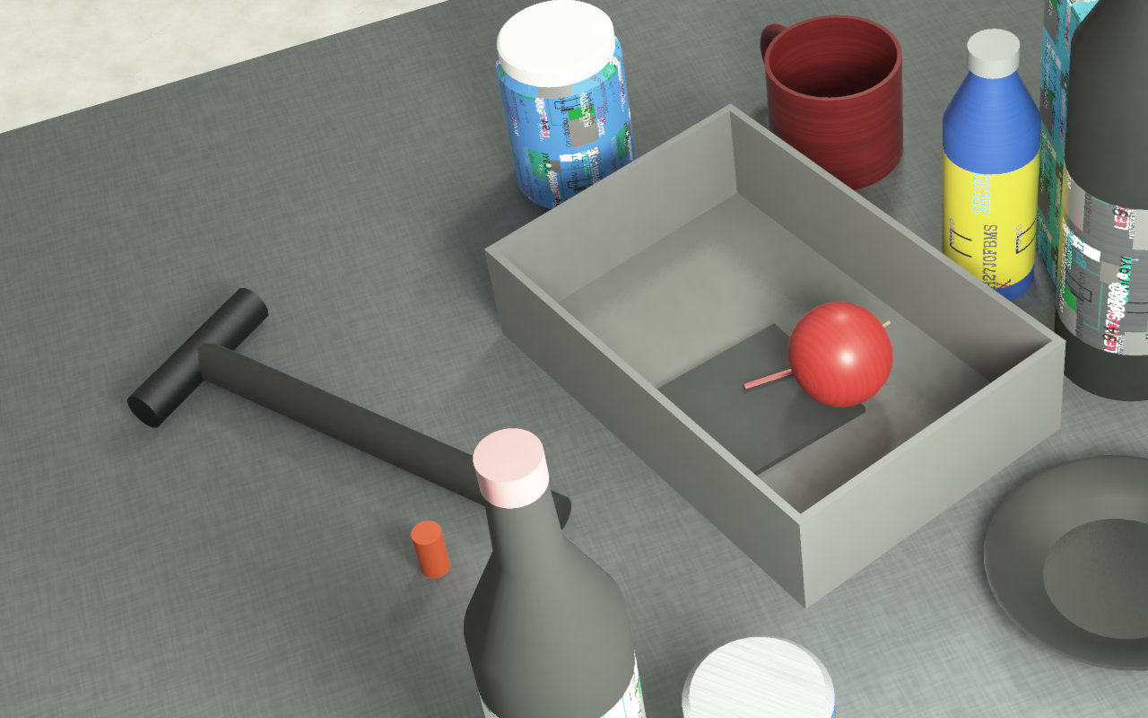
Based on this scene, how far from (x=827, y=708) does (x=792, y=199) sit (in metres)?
0.452

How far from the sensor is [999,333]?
1233 mm

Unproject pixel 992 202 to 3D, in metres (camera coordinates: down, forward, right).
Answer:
(-0.094, 1.256, 0.252)

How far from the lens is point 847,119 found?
136.5 centimetres

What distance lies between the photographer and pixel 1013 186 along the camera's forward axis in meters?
1.249

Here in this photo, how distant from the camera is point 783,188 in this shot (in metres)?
1.361

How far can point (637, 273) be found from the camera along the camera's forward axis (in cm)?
137.6

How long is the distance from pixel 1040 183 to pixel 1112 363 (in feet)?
0.450

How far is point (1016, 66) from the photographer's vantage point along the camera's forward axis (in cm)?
120.8

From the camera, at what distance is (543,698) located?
0.938m

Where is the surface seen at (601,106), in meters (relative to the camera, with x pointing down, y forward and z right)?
(-0.166, 1.368, 0.018)

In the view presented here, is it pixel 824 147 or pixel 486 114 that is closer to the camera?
pixel 824 147

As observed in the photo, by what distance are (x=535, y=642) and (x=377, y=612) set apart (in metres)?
0.304

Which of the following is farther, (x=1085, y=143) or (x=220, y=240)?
(x=220, y=240)

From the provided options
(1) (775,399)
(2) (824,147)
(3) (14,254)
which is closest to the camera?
(1) (775,399)

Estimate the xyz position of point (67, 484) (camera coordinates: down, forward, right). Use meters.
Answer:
(0.079, 1.312, -0.319)

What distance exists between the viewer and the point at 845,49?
1431 mm

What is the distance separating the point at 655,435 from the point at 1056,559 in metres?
0.240

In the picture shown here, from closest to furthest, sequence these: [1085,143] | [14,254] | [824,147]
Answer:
[1085,143] → [824,147] → [14,254]

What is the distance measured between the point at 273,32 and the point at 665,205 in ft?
4.798

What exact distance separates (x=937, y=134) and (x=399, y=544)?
485mm

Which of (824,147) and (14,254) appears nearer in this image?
(824,147)

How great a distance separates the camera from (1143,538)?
1.174m
